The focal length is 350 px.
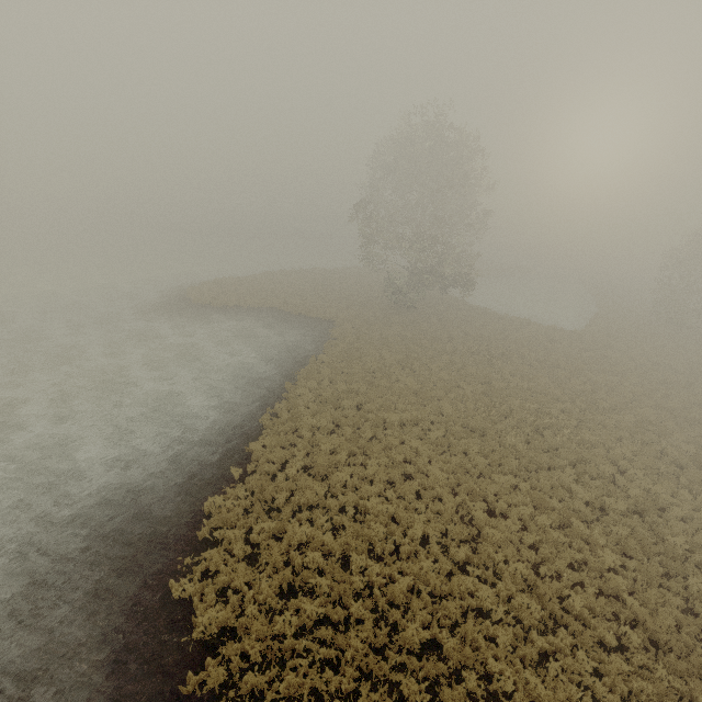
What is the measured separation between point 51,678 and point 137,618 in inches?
69.9

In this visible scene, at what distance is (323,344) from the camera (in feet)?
88.9

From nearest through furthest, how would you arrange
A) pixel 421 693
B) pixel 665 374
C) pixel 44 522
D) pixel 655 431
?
pixel 421 693 → pixel 44 522 → pixel 655 431 → pixel 665 374

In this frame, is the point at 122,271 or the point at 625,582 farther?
the point at 122,271

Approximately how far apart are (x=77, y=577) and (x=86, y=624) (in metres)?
1.56

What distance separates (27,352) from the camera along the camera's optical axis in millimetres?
22109

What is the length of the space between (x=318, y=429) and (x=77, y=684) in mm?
10961

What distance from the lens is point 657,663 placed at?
359 inches

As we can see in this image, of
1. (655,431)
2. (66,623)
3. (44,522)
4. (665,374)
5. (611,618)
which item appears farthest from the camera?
(665,374)

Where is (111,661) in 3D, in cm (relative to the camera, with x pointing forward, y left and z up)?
(827, 564, -732)

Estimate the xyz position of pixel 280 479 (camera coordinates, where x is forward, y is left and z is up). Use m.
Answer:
(13.57, 2.74, -4.98)

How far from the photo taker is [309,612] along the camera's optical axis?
9203mm

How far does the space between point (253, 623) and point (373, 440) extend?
8.49m

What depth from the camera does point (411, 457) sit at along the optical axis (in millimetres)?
15414

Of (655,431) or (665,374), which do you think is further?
(665,374)

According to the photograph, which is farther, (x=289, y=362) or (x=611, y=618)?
(x=289, y=362)

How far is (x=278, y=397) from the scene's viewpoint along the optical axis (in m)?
19.5

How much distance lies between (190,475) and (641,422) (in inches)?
902

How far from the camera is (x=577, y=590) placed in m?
10.6

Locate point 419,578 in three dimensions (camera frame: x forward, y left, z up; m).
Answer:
(10.58, -2.07, -6.86)

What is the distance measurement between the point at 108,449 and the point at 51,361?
10.9 meters
